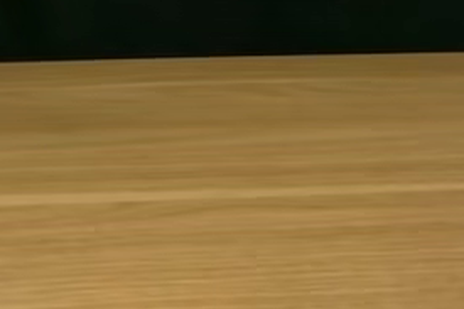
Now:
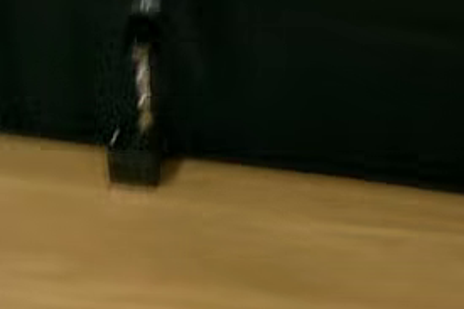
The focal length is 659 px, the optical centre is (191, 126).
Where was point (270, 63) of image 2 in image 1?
out of view
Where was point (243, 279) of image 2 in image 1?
[30, 128]
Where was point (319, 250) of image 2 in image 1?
[105, 101]
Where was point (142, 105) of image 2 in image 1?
out of view
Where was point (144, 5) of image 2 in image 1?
out of view
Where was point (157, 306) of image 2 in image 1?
out of view
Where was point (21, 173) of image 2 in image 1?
out of view
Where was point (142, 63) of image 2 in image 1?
out of view
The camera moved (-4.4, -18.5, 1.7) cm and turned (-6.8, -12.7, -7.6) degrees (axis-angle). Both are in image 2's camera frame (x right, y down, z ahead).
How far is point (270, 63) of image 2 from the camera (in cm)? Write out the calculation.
Match in image 1: out of view, so can't triangulate
Estimated depth: about 68.2 cm
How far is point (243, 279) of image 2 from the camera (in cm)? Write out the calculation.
Match in image 1: (30, 128)
Lens distortion: small
Corrected for the turn = (30, 128) rotated by (6.8, 12.7, 7.6) degrees = (184, 39)
Disparity in y = 39 - 279 = -240 px
Pixels from centre = 39 - 126 = -87 px
Depth = (focal length * move down - pixels from centre * move ahead) / disparity = (659 * (-18.5) - (-87) * 1.7) / (-240) = (-12191.5 - (-147.9)) / (-240) = -12043.6 / (-240) = 50.2 cm
